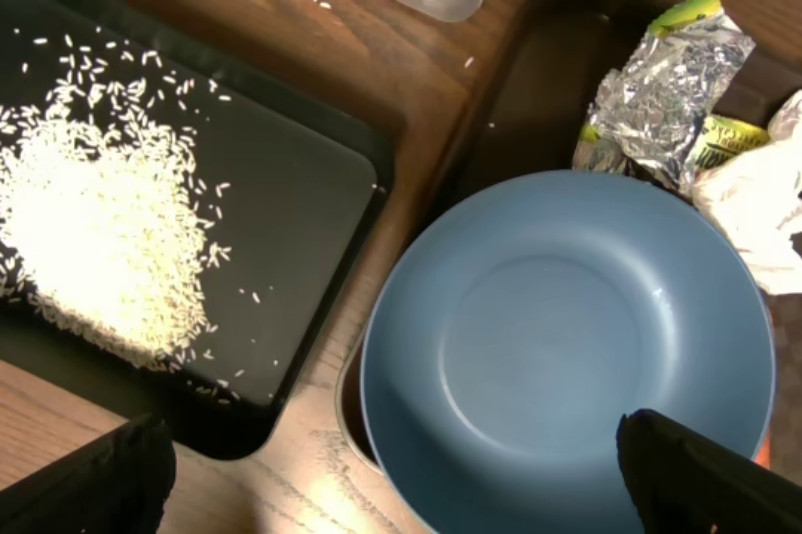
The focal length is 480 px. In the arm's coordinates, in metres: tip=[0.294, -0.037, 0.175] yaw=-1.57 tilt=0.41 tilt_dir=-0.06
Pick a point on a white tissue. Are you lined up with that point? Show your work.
White tissue: pixel (747, 192)
Spot straight below the gripper: (382, 324)
Offset right in the image ~ 0.186 m
Offset up in the image ~ 0.069 m
Image right, in the arm's axes = (cos(yaw), sin(yaw)) = (cos(-1.57), sin(-1.57)) = (0.001, -1.000)
Image up, in the arm's axes = (-sin(yaw), cos(yaw)) = (1.000, 0.001)
Move = offset right * image right + offset up * image up = 0.186 * (0.001, -1.000) + 0.069 * (1.000, 0.001) = (0.069, -0.186) m
Goal = tip + move = (0.294, -0.037) + (0.069, -0.186) = (0.363, -0.223) m
Distance to move = sqrt(0.069**2 + (-0.186)**2) = 0.198 m
Lined up (within 0.02 m)? 0.198 >= 0.02, so no
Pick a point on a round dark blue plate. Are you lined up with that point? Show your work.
Round dark blue plate: pixel (569, 313)
Spot straight below the gripper: (382, 324)
Offset right in the image ~ 0.108 m
Offset up in the image ~ 0.001 m
Image right, in the arm's axes = (cos(yaw), sin(yaw)) = (cos(-1.57), sin(-1.57)) = (0.001, -1.000)
Image up, in the arm's axes = (-sin(yaw), cos(yaw)) = (1.000, 0.001)
Move = offset right * image right + offset up * image up = 0.108 * (0.001, -1.000) + 0.001 * (1.000, 0.001) = (0.001, -0.108) m
Goal = tip + move = (0.294, -0.037) + (0.001, -0.108) = (0.295, -0.145) m
Distance to move = sqrt(0.001**2 + (-0.108)**2) = 0.108 m
Lined up (within 0.02 m)? 0.108 >= 0.02, so no
